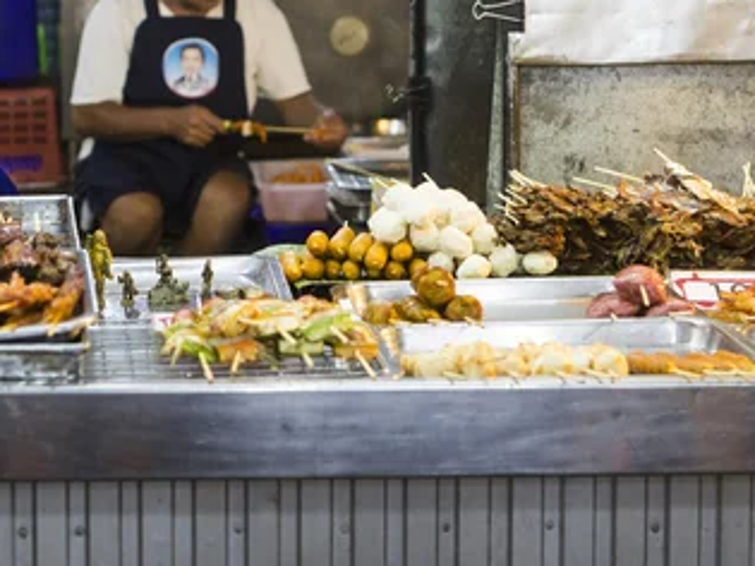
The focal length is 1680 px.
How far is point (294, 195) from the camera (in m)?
7.18
